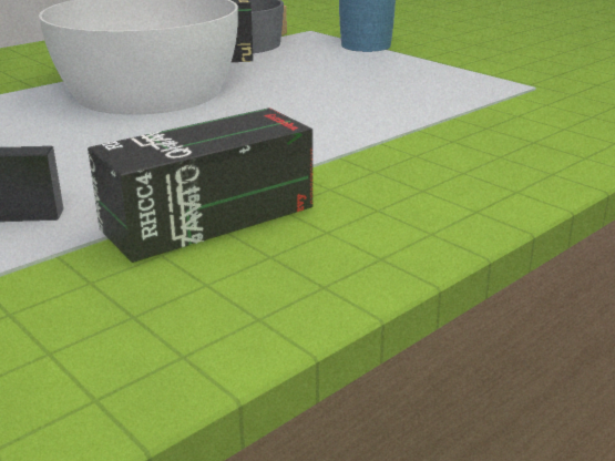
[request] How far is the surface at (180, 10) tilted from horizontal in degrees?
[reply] approximately 83 deg
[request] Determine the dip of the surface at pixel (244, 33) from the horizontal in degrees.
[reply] approximately 90 deg
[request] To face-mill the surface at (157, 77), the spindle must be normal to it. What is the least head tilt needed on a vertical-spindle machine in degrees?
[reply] approximately 74 deg
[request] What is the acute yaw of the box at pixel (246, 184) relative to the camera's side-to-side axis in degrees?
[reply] approximately 34 deg
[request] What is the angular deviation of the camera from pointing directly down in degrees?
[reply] approximately 62 deg
